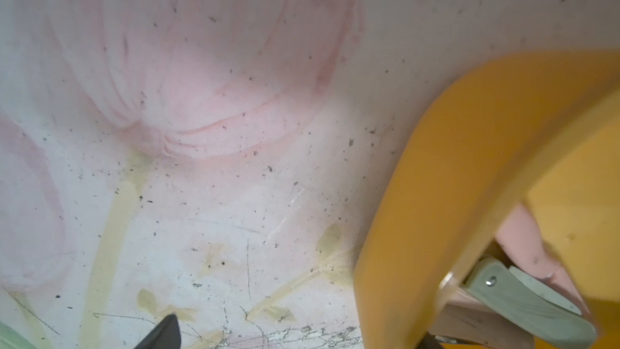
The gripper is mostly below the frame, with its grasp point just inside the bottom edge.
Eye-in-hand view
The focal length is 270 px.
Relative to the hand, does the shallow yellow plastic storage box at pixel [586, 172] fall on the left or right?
right
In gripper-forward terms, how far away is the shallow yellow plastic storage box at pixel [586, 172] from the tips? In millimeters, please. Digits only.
50
